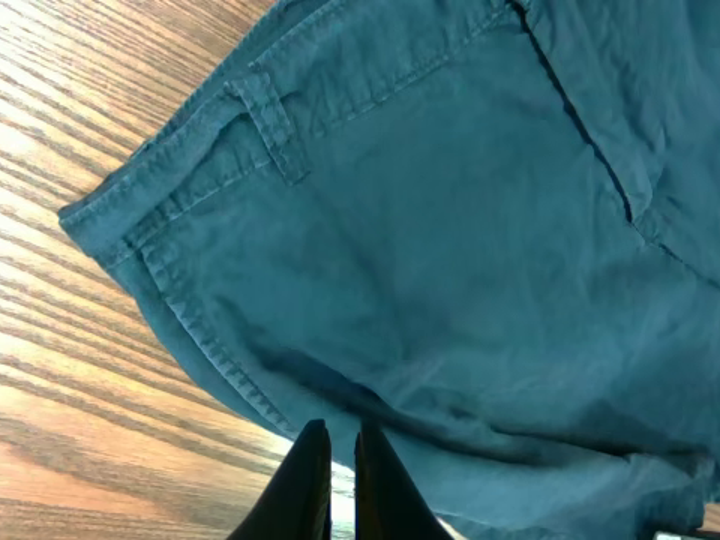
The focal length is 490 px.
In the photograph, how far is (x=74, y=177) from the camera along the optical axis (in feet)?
0.517

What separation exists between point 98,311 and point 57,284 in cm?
1.6

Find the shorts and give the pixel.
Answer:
(468, 257)

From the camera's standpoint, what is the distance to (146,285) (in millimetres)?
169

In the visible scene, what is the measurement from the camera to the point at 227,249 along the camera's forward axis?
6.86 inches

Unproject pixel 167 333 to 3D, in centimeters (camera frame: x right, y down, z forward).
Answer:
(-7.2, 2.4, 17.8)

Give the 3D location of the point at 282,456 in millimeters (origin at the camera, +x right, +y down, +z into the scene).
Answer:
(-36, 88, 227)

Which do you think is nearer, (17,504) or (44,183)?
(44,183)

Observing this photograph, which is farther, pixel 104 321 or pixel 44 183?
pixel 104 321

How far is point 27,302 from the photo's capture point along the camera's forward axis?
163mm

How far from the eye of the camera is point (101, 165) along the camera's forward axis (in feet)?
0.524

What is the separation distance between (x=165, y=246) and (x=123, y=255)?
0.047 ft

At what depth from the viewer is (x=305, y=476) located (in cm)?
6.9

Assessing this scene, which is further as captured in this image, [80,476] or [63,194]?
[80,476]

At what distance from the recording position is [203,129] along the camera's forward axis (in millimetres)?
161

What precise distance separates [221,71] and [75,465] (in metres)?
0.161

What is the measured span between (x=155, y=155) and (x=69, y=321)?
2.67 inches

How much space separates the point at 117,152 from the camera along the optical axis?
0.527 feet
